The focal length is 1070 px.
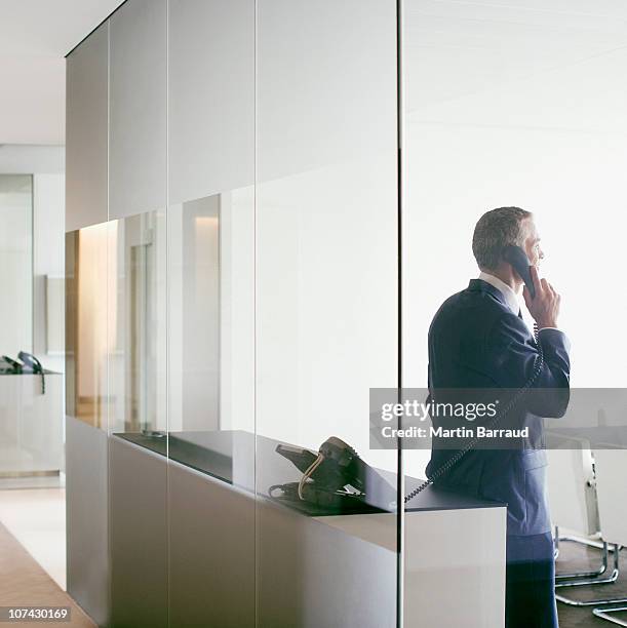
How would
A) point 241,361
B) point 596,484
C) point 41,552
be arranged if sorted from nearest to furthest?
point 596,484, point 241,361, point 41,552

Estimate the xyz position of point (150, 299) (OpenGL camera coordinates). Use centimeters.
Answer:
(-64, 6, -419)

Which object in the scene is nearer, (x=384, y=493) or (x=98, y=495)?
(x=384, y=493)

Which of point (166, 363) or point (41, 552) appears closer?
point (166, 363)

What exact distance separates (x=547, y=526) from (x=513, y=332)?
40cm

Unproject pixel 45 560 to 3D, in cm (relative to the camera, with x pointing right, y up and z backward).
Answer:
(-154, -142, -616)

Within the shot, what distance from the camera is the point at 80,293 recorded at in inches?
202

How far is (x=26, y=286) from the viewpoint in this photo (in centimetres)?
936

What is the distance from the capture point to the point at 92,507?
16.1 ft

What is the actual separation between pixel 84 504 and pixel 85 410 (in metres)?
0.44

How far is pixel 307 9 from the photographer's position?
9.38 ft

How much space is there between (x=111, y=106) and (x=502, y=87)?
280cm

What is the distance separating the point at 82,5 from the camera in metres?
4.50

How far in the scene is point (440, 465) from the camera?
7.62 ft

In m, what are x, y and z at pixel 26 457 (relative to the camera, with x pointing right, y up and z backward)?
(-2.38, -1.19, -8.91)

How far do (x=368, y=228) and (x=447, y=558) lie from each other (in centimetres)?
78

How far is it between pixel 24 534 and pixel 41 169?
3.64m

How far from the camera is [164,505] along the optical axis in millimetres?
3998

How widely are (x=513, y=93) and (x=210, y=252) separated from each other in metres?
1.58

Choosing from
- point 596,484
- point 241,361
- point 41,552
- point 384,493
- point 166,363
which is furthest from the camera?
point 41,552

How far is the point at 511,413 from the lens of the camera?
7.25 ft

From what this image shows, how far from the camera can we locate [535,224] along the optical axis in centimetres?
215
